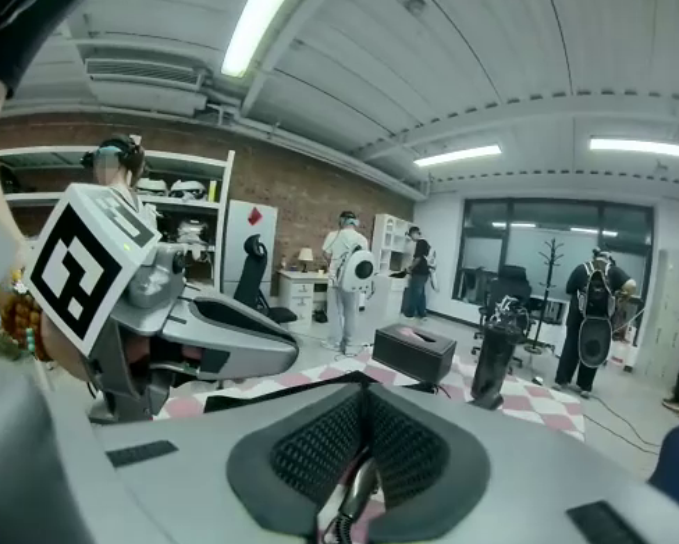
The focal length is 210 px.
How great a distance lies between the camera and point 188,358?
12.2cm

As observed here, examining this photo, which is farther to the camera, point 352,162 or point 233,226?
point 352,162

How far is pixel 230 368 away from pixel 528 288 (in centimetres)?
296.2

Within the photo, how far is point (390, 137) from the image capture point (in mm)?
2862

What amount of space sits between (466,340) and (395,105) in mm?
3456

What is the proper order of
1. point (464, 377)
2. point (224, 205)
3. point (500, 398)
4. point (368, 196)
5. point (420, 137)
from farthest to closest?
point (368, 196) → point (420, 137) → point (224, 205) → point (464, 377) → point (500, 398)

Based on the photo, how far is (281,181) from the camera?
3.049 meters

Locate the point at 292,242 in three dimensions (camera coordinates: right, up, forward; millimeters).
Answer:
(-728, 455, 3271)

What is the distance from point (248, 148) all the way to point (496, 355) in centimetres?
345.7

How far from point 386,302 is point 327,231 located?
5.317ft

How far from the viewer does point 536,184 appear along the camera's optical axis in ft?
8.337

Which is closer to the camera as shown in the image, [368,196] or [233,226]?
[233,226]

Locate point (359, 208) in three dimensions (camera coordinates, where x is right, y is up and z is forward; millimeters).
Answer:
(366, 1214, 3889)

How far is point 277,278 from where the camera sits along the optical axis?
3157mm

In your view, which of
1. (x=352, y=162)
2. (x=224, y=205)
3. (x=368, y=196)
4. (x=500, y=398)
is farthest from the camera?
(x=368, y=196)

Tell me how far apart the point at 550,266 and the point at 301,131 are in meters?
4.346

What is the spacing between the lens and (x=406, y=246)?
14.258 feet

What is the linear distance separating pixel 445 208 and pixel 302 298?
11.659 ft

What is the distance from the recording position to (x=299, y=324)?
9.400 feet

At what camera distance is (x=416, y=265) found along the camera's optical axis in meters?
3.596

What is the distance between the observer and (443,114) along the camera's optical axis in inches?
81.51

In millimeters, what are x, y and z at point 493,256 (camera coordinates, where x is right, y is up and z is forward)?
(2903, 320, 3378)

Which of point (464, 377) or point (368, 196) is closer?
point (464, 377)
